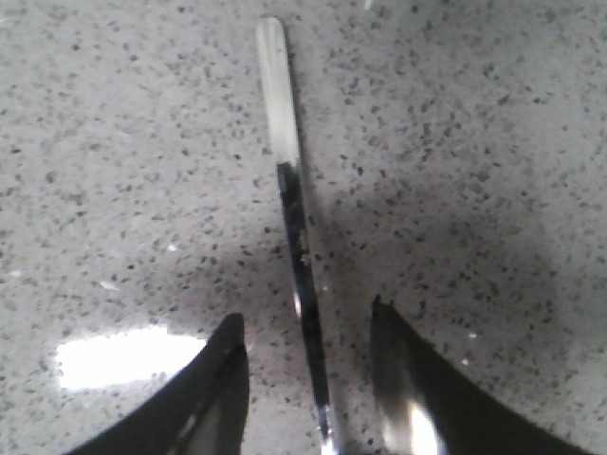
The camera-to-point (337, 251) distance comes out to 14.6 cm.
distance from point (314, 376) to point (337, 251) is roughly 4.0 cm
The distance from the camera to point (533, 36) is 14.2 cm.
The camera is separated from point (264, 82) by 14.3 cm.
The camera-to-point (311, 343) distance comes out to 14.6 cm.
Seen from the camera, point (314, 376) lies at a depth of 14.6 cm.
